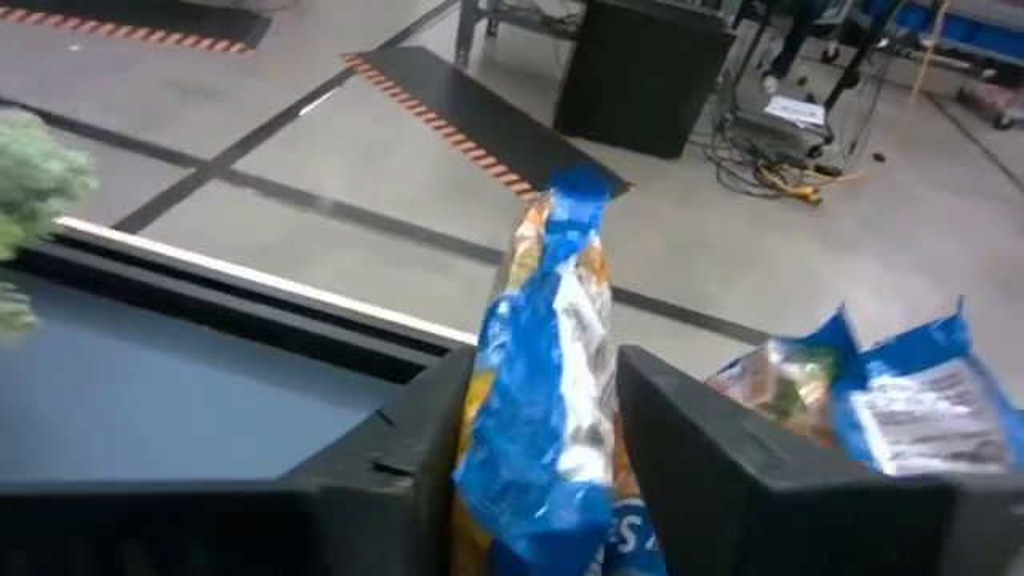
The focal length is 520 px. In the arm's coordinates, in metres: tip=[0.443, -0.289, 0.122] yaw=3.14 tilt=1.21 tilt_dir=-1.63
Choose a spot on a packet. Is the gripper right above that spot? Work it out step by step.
Packet: at (532, 512)
Going straight down, the gripper lands at: (558, 372)
Error right in the picture ≈ -0.010 m
Error up in the picture ≈ -0.039 m
Picture right, in the arm's axes = (cos(yaw), sin(yaw)) = (cos(3.14), sin(3.14)) = (-1.000, 0.002)
Picture up, in the arm's axes = (-sin(yaw), cos(yaw)) = (-0.002, -1.000)
Move = error right · picture right + error up · picture up = -0.010 · (-1.000, 0.002) + (-0.039) · (-0.002, -1.000) = (0.010, 0.039) m
Goal = tip + move = (0.443, -0.289) + (0.010, 0.039) = (0.453, -0.250) m
Distance to move = √(0.010² + 0.039²) = 0.040 m
Lined up (within 0.02 m)? 0.040 ≥ 0.02, so no
